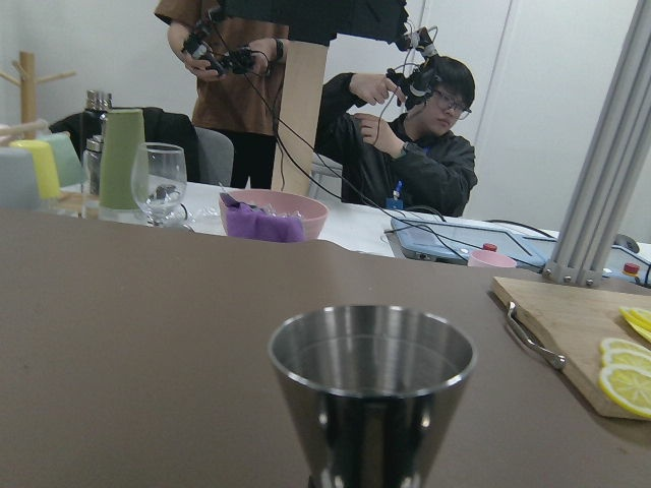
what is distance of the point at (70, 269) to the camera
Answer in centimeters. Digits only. 47.3
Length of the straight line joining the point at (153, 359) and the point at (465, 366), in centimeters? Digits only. 25.4
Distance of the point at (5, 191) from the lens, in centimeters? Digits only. 65.8
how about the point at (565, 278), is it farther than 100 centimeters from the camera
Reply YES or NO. NO
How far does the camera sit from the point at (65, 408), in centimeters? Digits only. 29.6
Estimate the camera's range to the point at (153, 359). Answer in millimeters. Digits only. 356
